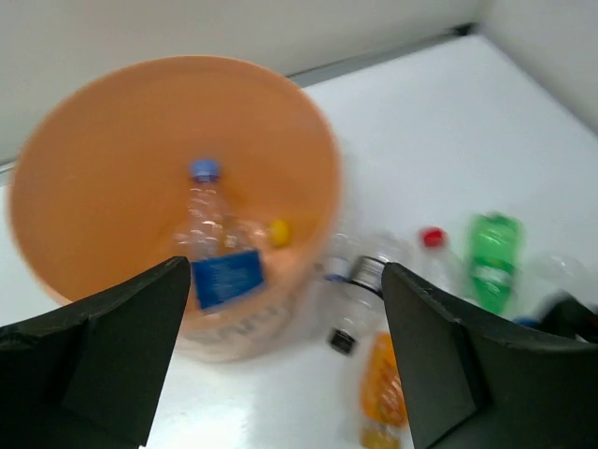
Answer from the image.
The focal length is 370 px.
Prompt: If something is placed just left of the black cap at pixel x=339, y=339 in the picture, is it on the side of the black cap at pixel x=339, y=339 that faces the white-blue cap at pixel x=204, y=170?
Response: yes

Prompt: If the gripper moved right, as seen from its wrist camera, would that carry it toward the black cap at pixel x=339, y=339?
Response: yes

Prompt: Sweeping upward from the bottom border of the picture, would the white-blue cap at pixel x=204, y=170 be reached before the black cap at pixel x=339, y=339?
Response: no

Prompt: Should someone behind the camera, looking the same way, grab the white-blue cap at pixel x=204, y=170 with their left or right hand to avoid reaching across their body?
Response: left

